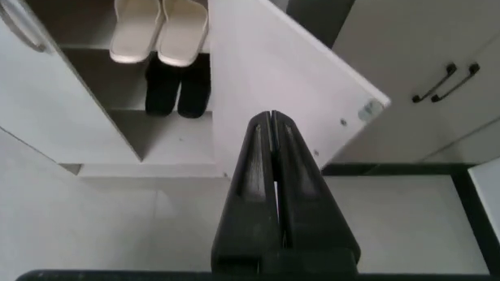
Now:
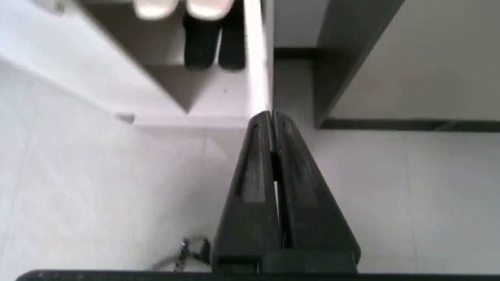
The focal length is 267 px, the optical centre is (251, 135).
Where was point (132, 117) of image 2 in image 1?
[78, 167]
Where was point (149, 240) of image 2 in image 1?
out of view
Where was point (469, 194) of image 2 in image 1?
[399, 230]
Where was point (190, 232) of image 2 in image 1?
out of view
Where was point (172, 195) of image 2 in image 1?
[117, 251]
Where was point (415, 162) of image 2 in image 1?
[353, 204]
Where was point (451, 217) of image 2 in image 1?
[389, 253]
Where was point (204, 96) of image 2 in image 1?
[159, 144]
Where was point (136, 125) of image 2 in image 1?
[81, 176]
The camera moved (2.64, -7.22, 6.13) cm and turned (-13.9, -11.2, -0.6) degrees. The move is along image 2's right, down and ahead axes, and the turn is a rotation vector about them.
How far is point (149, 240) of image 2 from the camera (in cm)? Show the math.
Match in image 1: out of view, so can't triangulate
Depth by eye ≈ 102.3 cm
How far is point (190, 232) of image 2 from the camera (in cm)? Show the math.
Match in image 1: out of view, so can't triangulate
Depth by eye ≈ 103.2 cm
